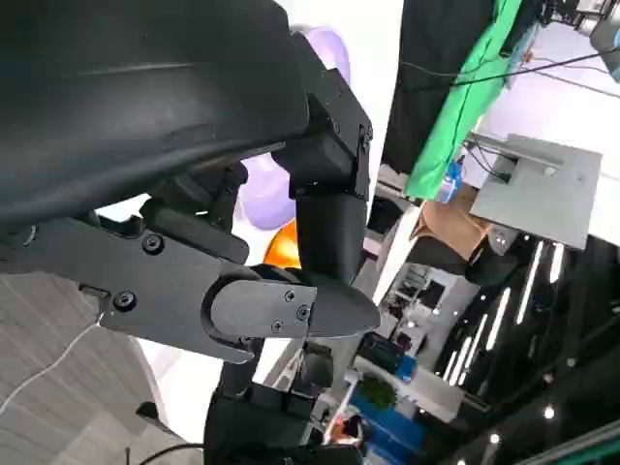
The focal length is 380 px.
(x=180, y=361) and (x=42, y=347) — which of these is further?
(x=42, y=347)

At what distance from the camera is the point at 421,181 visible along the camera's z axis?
0.959m

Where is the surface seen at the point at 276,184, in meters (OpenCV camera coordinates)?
(-0.042, -0.055, 0.421)

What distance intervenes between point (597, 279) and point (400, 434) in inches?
120.87

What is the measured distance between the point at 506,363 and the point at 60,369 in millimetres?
4641

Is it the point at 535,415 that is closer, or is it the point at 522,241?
the point at 535,415

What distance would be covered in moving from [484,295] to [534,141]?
161.79 inches

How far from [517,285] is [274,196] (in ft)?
17.013

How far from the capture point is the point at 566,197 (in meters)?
1.281

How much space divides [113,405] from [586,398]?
347.6cm

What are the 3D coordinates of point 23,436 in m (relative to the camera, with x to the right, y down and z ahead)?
(-0.912, 0.637, 1.183)

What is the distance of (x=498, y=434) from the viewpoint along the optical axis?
12.492 ft

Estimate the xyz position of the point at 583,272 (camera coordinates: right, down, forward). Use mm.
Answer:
(2727, 395, 3833)

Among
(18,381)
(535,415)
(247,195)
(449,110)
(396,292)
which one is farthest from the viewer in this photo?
(396,292)

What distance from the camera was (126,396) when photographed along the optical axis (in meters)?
1.588

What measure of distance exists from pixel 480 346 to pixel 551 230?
428.4 centimetres

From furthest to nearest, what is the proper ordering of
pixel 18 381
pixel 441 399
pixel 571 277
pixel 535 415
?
pixel 441 399 → pixel 571 277 → pixel 535 415 → pixel 18 381

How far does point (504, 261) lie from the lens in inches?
80.91

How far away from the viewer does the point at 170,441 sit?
214.1 centimetres

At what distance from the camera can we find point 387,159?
38.88 inches

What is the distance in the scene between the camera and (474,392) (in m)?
4.813

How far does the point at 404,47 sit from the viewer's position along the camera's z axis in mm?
776

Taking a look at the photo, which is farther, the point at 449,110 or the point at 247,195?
the point at 449,110
